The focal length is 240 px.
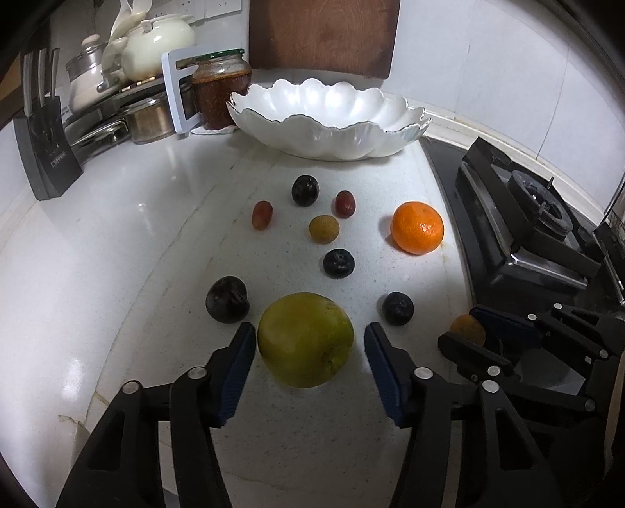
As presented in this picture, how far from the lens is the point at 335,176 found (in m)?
0.254

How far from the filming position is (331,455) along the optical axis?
0.324ft

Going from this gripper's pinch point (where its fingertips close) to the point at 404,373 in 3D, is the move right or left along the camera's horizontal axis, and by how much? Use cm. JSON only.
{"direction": "right", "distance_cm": 3.5}

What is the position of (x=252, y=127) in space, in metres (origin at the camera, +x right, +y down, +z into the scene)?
(-0.062, -0.151, 0.227)

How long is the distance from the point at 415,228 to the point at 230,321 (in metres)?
0.145

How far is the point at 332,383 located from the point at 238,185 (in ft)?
0.696

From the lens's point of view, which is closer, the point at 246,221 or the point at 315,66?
the point at 246,221

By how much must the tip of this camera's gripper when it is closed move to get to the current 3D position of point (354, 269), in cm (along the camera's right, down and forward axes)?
(3.3, -3.2, 4.5)

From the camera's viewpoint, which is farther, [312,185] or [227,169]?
[227,169]

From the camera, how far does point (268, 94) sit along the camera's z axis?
0.331 m

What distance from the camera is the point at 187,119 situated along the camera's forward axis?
32.0 cm

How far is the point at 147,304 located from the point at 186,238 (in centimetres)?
6.9

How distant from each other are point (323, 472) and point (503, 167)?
1.319 ft

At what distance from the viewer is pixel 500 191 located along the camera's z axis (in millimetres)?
195

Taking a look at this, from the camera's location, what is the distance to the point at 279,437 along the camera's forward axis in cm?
10.5

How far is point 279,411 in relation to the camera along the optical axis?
11.4 cm

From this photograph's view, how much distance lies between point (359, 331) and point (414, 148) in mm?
321

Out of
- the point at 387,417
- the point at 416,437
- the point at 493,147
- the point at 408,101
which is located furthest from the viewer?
the point at 408,101

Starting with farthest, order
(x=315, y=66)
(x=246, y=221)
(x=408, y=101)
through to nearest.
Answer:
(x=408, y=101)
(x=315, y=66)
(x=246, y=221)

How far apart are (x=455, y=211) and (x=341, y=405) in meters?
0.224

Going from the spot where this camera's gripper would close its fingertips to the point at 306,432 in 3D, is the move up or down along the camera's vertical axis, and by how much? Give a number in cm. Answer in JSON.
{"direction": "down", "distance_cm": 5.6}

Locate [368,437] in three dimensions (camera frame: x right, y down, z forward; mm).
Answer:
(33, 95, 105)

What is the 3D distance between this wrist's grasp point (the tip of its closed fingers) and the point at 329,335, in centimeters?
3.3

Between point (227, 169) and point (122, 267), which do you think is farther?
point (227, 169)

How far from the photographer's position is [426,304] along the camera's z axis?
158mm

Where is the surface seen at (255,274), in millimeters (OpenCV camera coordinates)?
(-39, 6, 171)

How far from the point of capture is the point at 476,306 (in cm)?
13.4
